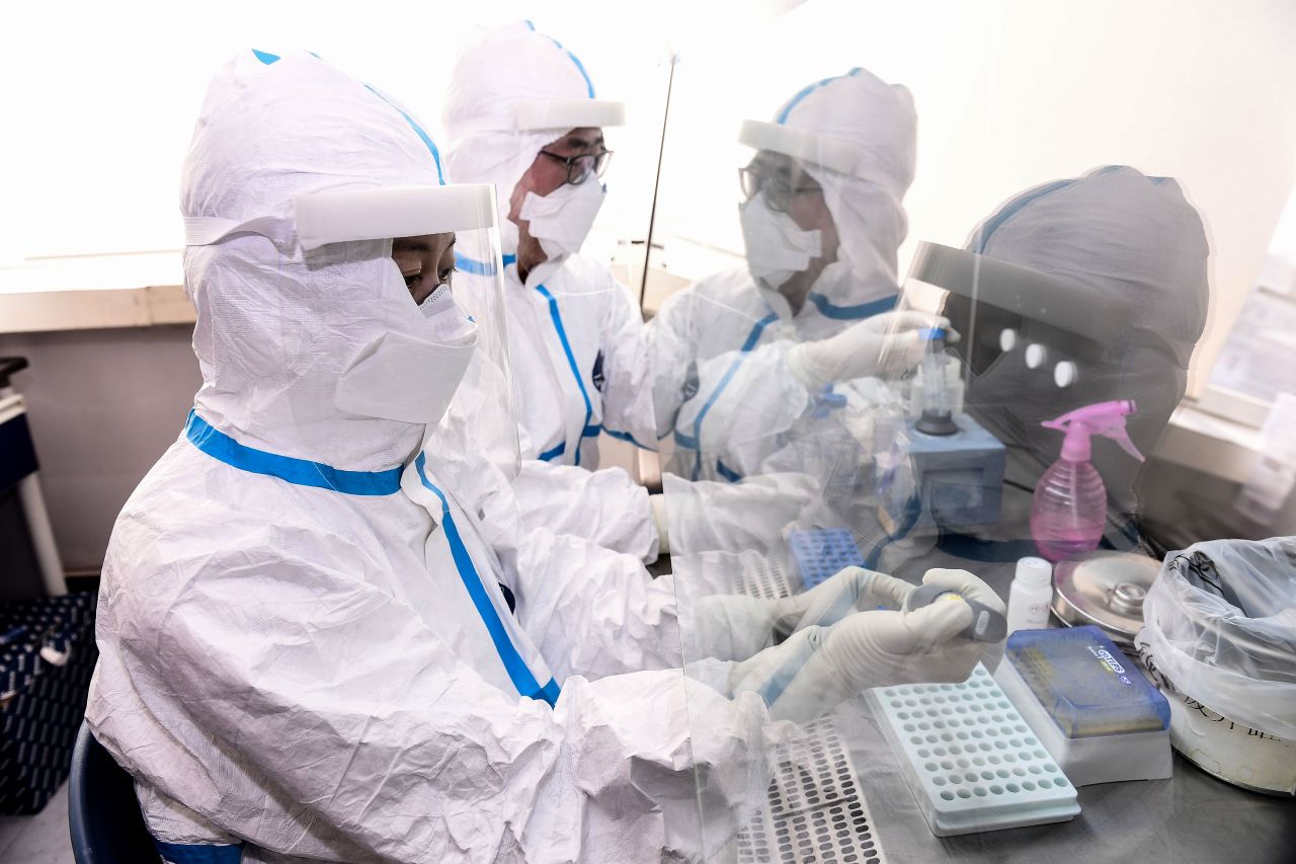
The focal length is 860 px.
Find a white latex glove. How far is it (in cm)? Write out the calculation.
Position in the image: (870, 652)
Edge pixels: (732, 692), (1002, 609)
Size in pixels = √((1002 − 732)² + (692 − 609)²) = 282 px
Real size ≈ 20.0 cm
Distance from the camera = focal length × real size ÷ size in pixels = 860 × 20.0 ÷ 282 = 61.0 cm
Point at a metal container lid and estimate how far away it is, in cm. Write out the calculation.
Position in the image: (1105, 592)
Edge pixels: (1054, 597), (1151, 586)
Size in pixels = √((1151 − 1054)² + (597 − 586)²) = 98 px
Real size ≈ 7.6 cm
Distance from the camera = focal length × real size ÷ size in pixels = 860 × 7.6 ÷ 98 = 66.7 cm
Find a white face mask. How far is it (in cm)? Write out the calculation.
Position in the image: (411, 365)
Edge pixels: (350, 412), (466, 317)
Size in pixels = √((466 − 350)² + (412 − 317)²) = 150 px
Real size ≈ 12.7 cm
Distance from the camera = focal length × real size ÷ size in pixels = 860 × 12.7 ÷ 150 = 72.8 cm
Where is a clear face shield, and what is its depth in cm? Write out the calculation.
Position in the image: (437, 301)
Edge pixels: (385, 189), (512, 475)
Size in pixels = √((512 − 385)² + (475 − 189)²) = 313 px
Real size ≈ 27.5 cm
Distance from the camera = focal length × real size ÷ size in pixels = 860 × 27.5 ÷ 313 = 75.6 cm
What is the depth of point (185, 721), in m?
0.646
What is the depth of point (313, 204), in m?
0.647
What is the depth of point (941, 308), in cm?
69.8
